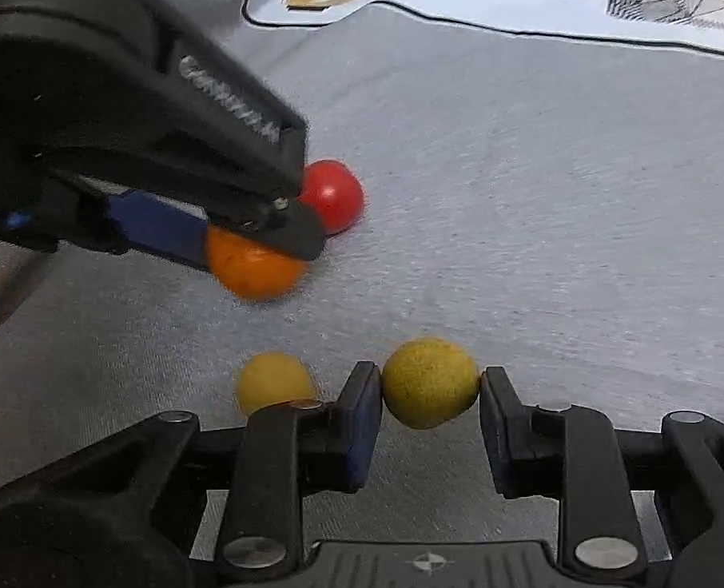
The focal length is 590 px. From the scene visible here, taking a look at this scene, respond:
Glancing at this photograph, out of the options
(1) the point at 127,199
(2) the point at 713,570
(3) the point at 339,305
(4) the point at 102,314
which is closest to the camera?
(2) the point at 713,570

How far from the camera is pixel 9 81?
0.278ft

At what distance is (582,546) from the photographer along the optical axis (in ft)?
0.197

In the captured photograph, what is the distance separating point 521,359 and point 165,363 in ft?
0.460

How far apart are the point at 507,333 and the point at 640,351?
0.162 feet

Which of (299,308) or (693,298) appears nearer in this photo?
(693,298)

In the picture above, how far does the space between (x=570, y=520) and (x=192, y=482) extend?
56mm

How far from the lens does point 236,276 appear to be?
8.45 inches

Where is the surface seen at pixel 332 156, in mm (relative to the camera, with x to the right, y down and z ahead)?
(-15, -67, 293)

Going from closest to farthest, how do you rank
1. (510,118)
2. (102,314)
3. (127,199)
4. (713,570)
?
(713,570) < (127,199) < (102,314) < (510,118)

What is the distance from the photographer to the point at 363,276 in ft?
0.810

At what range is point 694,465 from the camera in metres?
0.073

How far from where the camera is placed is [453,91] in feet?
1.002

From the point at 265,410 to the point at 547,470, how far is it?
47 millimetres

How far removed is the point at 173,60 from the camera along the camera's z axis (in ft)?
0.328

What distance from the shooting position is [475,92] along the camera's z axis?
30.3 centimetres

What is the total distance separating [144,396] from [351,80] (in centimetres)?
20.3

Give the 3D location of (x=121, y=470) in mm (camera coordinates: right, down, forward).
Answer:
(-36, 27, 83)

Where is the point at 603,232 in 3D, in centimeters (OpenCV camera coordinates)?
(9.9, -2.5, 23.4)

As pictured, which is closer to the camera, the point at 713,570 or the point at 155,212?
the point at 713,570

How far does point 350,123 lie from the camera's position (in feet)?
0.999

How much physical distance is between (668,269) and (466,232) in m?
0.085
